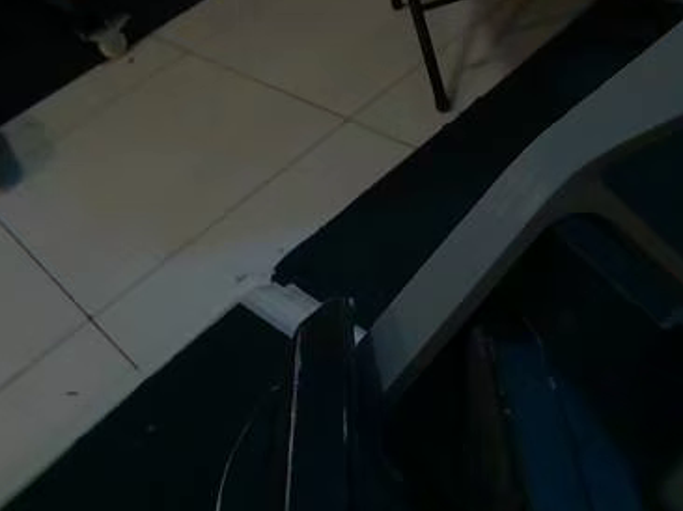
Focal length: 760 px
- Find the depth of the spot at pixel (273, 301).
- 108.3 centimeters.
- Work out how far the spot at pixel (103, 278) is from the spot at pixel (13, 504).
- 37.8 centimeters.
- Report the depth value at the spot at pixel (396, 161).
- 122.6 centimeters.
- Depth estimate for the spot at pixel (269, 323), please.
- 105.5 centimeters.
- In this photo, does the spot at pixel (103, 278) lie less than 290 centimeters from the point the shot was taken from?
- Yes.
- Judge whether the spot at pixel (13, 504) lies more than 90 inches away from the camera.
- No.
